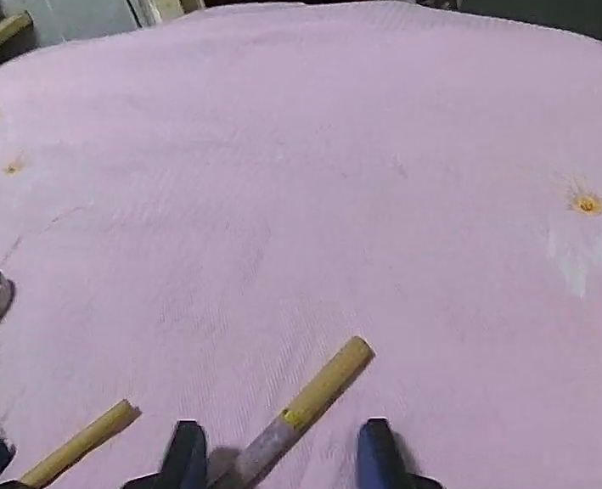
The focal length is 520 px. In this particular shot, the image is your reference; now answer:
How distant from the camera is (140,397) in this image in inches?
5.47

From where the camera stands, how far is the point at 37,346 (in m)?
0.161

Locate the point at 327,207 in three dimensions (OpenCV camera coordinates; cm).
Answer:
(0.9, -1.3, 17.9)

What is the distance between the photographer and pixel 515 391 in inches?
4.70

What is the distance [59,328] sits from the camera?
0.540 ft

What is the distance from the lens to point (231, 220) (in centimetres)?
18.4

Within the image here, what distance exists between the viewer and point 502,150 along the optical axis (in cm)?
18.7

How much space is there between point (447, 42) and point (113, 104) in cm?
17.5

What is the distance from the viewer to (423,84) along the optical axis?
22.3 centimetres

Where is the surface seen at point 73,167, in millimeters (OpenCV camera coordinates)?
(-108, -39, 232)

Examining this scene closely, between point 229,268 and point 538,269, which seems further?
point 229,268

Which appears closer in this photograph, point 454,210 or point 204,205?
point 454,210

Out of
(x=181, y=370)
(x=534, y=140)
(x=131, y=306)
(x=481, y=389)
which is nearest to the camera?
(x=481, y=389)

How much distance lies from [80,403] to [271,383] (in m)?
0.059

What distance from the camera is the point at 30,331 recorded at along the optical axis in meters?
0.166

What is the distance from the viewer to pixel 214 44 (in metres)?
0.280

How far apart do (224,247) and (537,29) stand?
0.207 meters

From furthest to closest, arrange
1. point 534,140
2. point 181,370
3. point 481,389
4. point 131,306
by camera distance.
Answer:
point 534,140 → point 131,306 → point 181,370 → point 481,389

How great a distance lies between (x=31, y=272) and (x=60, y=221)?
0.028m

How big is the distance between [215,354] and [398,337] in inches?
2.03

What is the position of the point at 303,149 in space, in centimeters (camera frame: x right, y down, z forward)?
(0.1, -3.8, 20.6)

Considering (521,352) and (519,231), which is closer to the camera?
(521,352)

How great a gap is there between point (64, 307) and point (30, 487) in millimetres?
70
